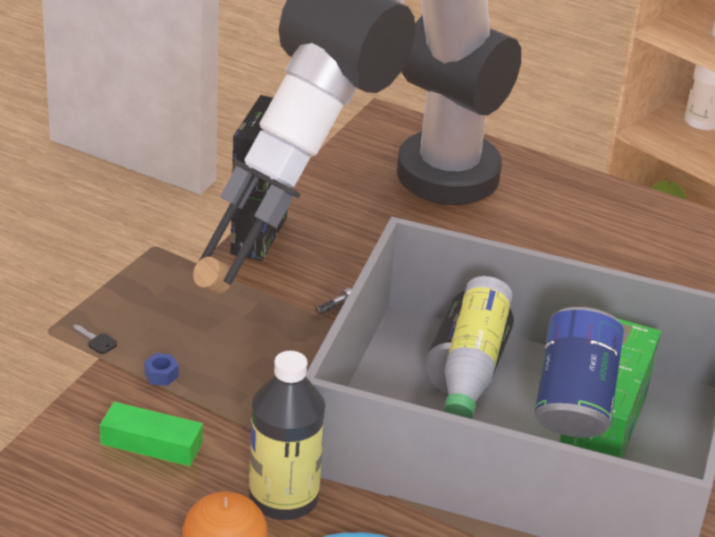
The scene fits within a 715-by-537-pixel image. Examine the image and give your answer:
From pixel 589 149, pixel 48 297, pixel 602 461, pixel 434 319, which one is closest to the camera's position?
pixel 602 461

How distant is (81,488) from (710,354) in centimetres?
68.8

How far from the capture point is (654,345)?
1.724m

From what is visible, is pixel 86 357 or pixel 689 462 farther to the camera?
pixel 86 357

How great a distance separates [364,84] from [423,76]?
0.264 metres

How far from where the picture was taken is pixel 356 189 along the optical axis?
2087 millimetres

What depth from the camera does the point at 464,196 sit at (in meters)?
2.062

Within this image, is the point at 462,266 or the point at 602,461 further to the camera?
the point at 462,266

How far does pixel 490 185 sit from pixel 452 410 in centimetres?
49.7

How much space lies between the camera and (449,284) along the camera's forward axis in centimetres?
185.2

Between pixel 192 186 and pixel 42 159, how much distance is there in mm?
354

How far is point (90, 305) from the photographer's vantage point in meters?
1.863

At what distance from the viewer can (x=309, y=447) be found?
1.572 metres

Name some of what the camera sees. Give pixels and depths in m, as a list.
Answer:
- key (97,341): 1.809 m
- nut (161,369): 1.784 m

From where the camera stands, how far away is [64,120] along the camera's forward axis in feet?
11.991

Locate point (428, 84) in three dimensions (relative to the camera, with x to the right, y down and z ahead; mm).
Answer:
(86, -223, 2008)

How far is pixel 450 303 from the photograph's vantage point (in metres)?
1.831

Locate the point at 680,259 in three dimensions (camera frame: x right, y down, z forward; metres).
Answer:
(0.394, -0.011, 2.012)
